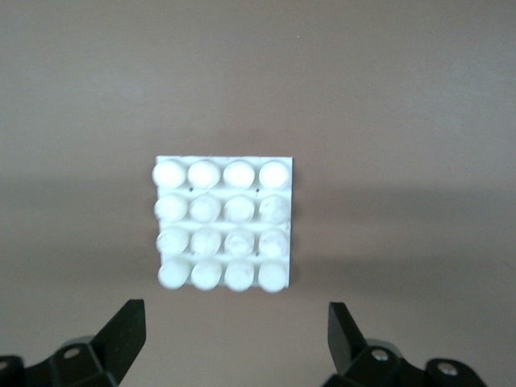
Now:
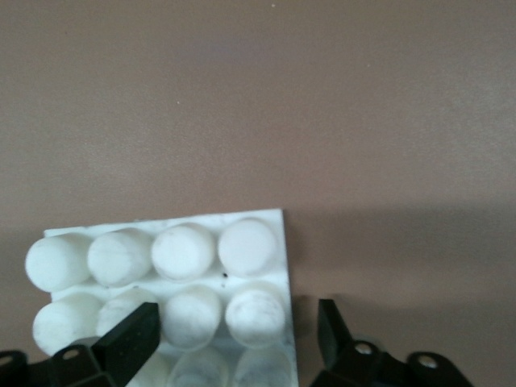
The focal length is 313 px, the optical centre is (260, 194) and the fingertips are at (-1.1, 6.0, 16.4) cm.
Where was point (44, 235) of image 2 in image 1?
[157, 159]
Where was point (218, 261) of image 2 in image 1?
[256, 181]
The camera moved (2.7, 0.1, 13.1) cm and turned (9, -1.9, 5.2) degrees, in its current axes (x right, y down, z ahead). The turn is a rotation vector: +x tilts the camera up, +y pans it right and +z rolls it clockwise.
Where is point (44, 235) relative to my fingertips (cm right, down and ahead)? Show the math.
Match in image 1: (157, 159)
Lens distortion: small
Corrected for the turn = (157, 159) rotated by (-9, 1.9, -5.2) degrees = (168, 217)
Shift in x = 168 - 44 = 124 px
Pixels from centre = 168 - 260 = -92 px
Depth = (focal length * move right - pixels from centre * move ahead) / shift = (313 * 2.7 - (-92) * 13.1) / 124 = (845.1 - (-1205.2)) / 124 = 2050.3 / 124 = 16.5 cm
Right of the camera = (x - centre x) * depth / focal length = (44 - 260) * 16.5 / 313 = -11.4 cm
Down from the camera = (y - centre y) * depth / focal length = (235 - 194) * 16.5 / 313 = 2.2 cm
From the fingertips = (right, down, depth) - fingertips = (-11.4, 2.2, 16.5) - (-1.1, 6.0, 16.4) = (-10.3, -3.8, 0.1) cm
Between the fingers? no
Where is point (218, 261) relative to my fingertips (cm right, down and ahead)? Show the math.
Match in image 1: (256, 181)
Lens distortion: small
Corrected for the turn = (256, 181) rotated by (-9, 1.9, -5.2) degrees = (267, 230)
Shift in x = 267 - 218 = 49 px
Pixels from centre = 267 - 260 = 7 px
Depth = (focal length * move right - pixels from centre * move ahead) / shift = (313 * 2.7 - 7 * 13.1) / 49 = (845.1 - 91.7) / 49 = 753.4 / 49 = 15.4 cm
Right of the camera = (x - centre x) * depth / focal length = (218 - 260) * 15.4 / 313 = -2.1 cm
Down from the camera = (y - centre y) * depth / focal length = (261 - 194) * 15.4 / 313 = 3.3 cm
From the fingertips = (right, down, depth) - fingertips = (-2.1, 3.3, 15.4) - (-1.1, 6.0, 16.4) = (-1.0, -2.7, -1.0) cm
Between the fingers? no
